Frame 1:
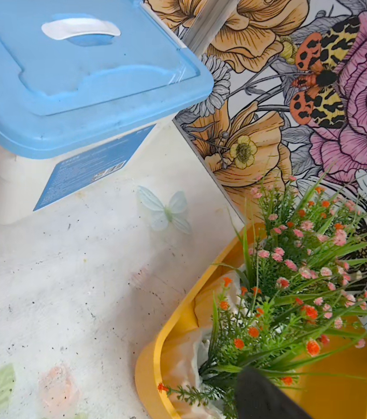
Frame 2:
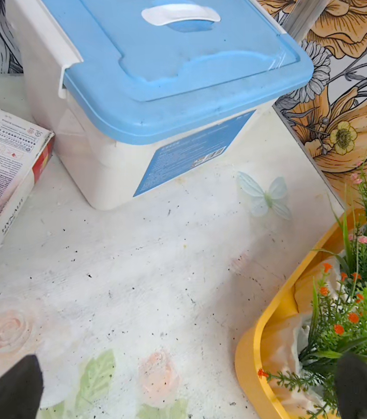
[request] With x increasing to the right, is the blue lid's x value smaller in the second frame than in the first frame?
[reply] No.
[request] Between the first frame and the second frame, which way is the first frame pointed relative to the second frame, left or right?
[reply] Right.
